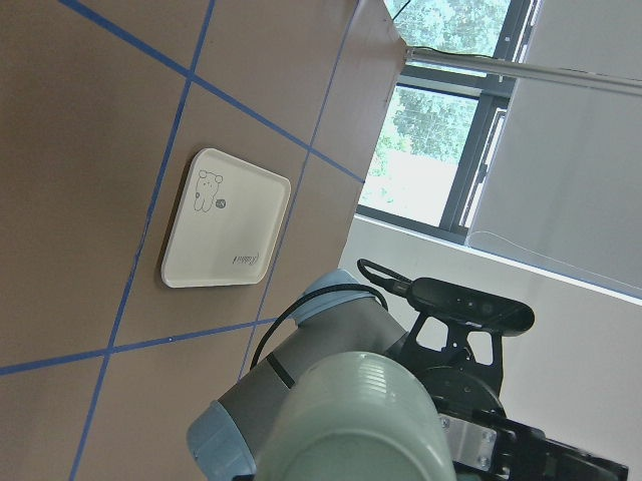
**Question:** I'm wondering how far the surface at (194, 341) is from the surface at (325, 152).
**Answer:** 50.3 centimetres.

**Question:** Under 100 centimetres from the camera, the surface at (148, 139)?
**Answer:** Yes.

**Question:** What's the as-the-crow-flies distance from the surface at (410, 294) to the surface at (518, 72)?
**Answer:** 107.6 centimetres.

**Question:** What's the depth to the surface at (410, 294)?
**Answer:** 34.8 centimetres.

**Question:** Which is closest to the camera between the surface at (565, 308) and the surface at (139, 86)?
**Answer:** The surface at (139, 86).

